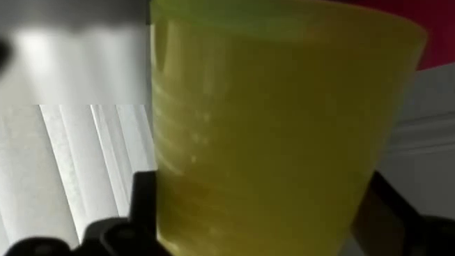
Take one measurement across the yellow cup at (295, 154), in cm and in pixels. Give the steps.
Physical size ≈ 5.8 cm
Edge pixels: (154, 144), (377, 160)
Size in pixels = √((377 − 154)² + (160 − 144)²) = 224 px
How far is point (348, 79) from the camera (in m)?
0.109
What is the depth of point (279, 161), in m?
0.120
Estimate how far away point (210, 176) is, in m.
0.128
